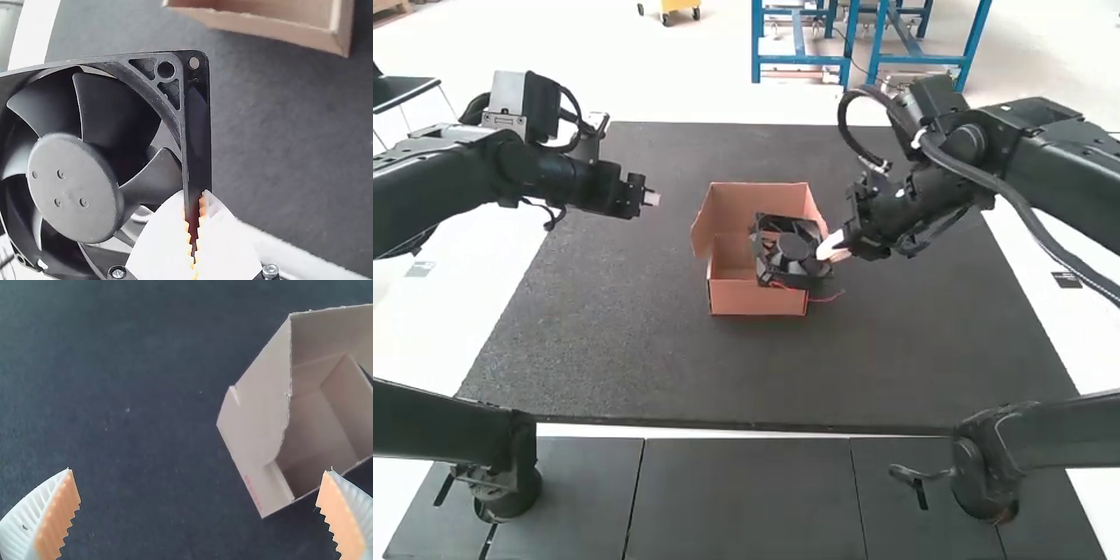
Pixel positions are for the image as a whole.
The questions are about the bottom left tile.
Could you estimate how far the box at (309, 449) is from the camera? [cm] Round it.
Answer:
40 cm.
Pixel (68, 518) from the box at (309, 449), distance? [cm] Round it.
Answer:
35 cm.
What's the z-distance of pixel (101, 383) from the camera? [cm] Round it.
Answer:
40 cm.
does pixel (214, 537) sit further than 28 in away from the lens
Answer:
No.
